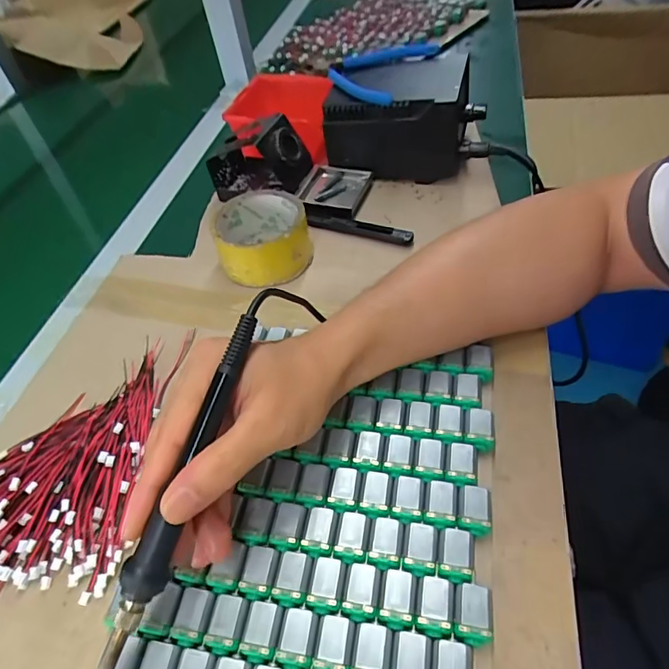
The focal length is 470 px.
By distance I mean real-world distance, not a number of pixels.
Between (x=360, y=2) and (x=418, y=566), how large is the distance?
87.5cm

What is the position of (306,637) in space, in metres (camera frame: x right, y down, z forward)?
(-0.014, 0.155, 0.243)

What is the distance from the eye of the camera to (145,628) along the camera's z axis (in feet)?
0.82

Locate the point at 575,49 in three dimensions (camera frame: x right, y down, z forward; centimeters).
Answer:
(51.2, -60.6, 100.8)

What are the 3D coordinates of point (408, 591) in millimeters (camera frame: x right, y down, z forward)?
(39, 136, 251)

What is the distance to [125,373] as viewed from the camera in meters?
0.37

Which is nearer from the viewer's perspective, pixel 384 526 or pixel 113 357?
pixel 384 526

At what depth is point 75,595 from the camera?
10.99 inches

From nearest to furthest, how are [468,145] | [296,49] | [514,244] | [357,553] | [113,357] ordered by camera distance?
[357,553], [514,244], [113,357], [468,145], [296,49]

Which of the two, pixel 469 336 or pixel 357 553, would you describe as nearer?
pixel 357 553

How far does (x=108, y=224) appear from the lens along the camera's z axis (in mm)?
1064

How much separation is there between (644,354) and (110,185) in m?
1.32

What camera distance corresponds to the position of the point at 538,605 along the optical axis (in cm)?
25.6

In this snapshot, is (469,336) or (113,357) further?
(113,357)

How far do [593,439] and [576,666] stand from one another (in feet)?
0.82

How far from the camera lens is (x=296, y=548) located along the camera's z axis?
0.27 meters

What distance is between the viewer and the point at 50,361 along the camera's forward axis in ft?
1.30

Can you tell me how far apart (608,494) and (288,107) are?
550 mm

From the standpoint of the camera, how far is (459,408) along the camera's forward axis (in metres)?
0.32

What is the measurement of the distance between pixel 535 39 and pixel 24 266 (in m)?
1.21

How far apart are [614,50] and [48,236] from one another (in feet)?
4.31

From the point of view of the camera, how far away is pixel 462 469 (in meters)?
0.29

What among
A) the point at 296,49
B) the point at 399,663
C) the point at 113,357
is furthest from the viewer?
the point at 296,49
